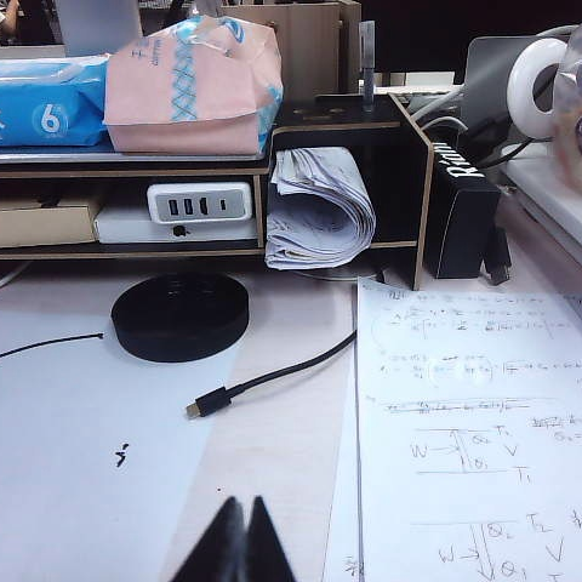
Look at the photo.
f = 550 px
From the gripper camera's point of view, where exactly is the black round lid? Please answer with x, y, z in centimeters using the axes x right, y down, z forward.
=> [-8.9, 2.0, 40.5]
